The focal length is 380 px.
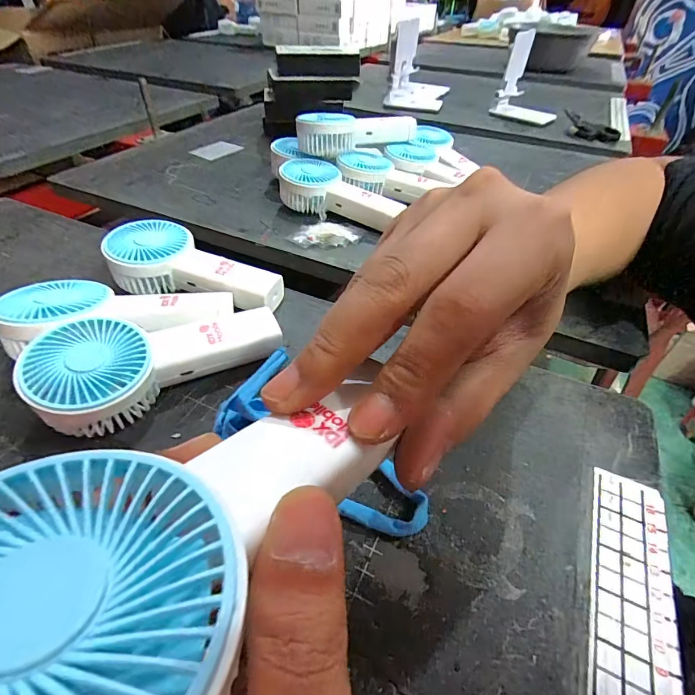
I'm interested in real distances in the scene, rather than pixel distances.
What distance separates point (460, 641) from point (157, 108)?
0.978 m

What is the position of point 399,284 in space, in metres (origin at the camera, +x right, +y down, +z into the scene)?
(0.015, -0.019, 0.114)

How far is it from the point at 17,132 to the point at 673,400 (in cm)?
179.9

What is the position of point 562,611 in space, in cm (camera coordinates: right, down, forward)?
(9.1, 11.2, 16.3)

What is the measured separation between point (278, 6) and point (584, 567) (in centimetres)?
155.9

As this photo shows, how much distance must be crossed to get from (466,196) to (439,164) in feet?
1.188

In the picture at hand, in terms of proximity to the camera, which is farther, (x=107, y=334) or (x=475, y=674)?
(x=107, y=334)

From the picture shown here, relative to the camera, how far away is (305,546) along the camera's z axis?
82mm

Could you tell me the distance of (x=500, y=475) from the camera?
207mm

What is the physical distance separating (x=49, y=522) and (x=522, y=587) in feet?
0.592

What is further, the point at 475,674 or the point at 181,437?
the point at 181,437

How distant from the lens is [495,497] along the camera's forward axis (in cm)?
19.8

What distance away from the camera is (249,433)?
10.7 centimetres

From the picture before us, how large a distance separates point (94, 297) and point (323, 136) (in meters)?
0.280

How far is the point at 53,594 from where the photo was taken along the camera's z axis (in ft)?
0.207

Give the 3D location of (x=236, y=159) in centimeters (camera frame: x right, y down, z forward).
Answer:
(-15.2, -25.8, 52.6)

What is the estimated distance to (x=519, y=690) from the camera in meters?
0.145

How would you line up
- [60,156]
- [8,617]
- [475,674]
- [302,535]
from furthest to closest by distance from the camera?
[60,156] > [475,674] > [302,535] > [8,617]

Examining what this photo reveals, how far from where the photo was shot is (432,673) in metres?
0.148

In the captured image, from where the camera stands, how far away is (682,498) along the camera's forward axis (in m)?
1.055

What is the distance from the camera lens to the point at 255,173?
48.6 centimetres

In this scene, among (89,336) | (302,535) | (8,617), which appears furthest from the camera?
(89,336)

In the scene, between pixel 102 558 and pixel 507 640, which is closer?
pixel 102 558
